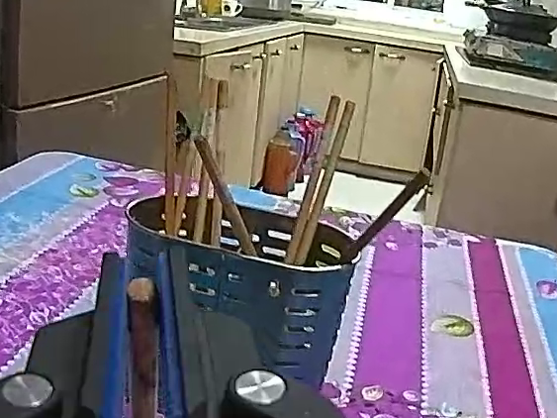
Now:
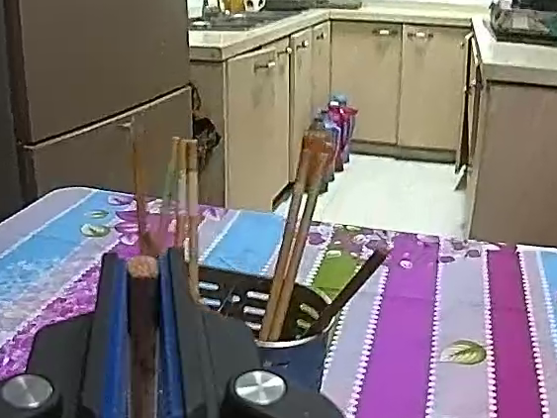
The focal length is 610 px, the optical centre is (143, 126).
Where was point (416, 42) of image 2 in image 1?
[387, 62]
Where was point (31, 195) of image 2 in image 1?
[13, 156]
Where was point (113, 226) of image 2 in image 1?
[102, 189]
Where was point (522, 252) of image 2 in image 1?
[501, 245]
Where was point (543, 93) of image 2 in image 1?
[514, 116]
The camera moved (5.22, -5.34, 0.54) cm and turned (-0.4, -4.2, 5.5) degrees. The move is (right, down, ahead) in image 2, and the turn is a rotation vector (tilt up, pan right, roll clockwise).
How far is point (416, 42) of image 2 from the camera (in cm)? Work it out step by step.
In image 1: (387, 62)
Lens distortion: too large to triangulate
Depth ≈ 290.1 cm
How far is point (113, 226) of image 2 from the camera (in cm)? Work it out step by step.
In image 1: (102, 189)
Lens distortion: small
Corrected for the turn = (102, 189) rotated by (0.4, 4.2, -5.5) degrees = (153, 186)
Parallax in x = 153 - 113 = 40 px
Pixels from centre = 153 - 143 = 10 px
Depth = (focal length × move right - pixels from centre × move ahead) / parallax = (610 × 5.22 - 10 × 0.54) / 40 = (3184.2 - 5.4) / 40 = 3178.8 / 40 = 79.5 cm
